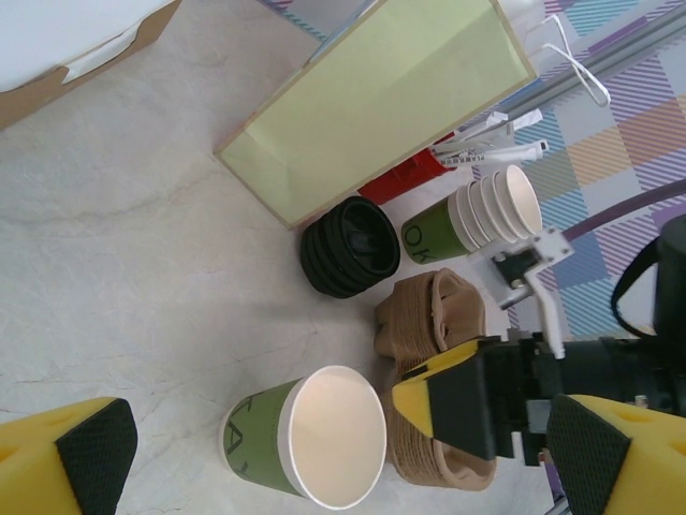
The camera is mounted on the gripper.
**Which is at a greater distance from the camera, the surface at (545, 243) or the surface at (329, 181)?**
the surface at (329, 181)

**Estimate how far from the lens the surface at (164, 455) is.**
0.29 m

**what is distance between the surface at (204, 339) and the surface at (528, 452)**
0.25 m

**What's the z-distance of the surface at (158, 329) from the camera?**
0.32 m

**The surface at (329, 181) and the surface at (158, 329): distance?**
0.19 m

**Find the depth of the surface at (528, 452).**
0.23 m

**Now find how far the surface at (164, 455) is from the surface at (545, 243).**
0.29 m

